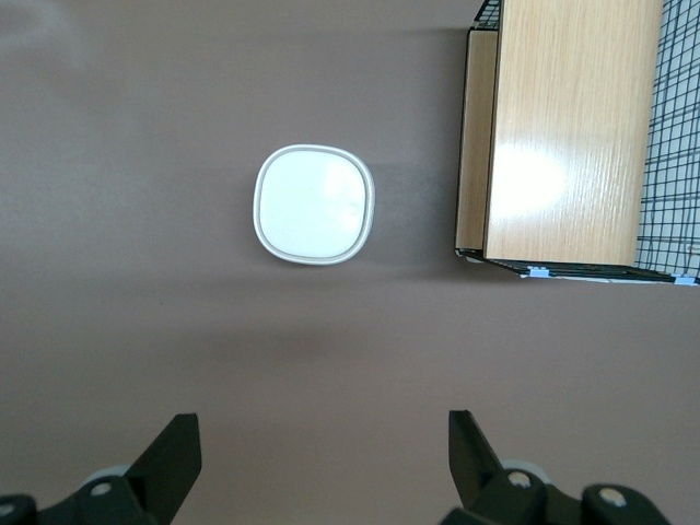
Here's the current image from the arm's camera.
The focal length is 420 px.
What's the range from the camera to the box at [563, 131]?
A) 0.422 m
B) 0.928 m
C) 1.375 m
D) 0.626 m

A

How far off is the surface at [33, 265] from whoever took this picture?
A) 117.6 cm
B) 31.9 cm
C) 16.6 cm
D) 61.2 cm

D

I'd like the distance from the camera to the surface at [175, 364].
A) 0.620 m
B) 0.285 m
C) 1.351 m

A

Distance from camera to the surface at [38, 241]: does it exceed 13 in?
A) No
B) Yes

B

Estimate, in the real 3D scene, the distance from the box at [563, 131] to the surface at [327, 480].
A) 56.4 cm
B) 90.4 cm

A

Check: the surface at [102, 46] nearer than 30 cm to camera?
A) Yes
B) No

B

